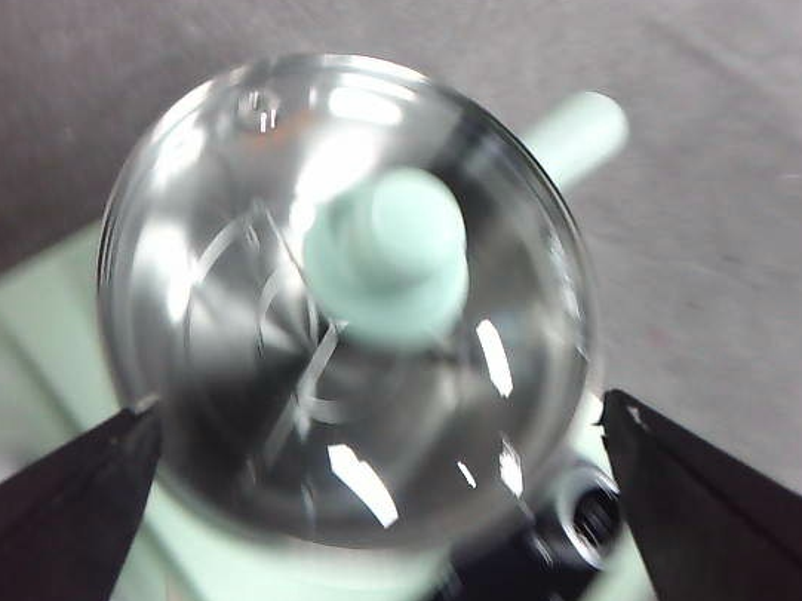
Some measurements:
Before approaching the lid, the arm must first move 1.1 cm to the left and 0.2 cm up.
Looking down the gripper's axis, the fingertips are behind the lid by 5.9 cm.
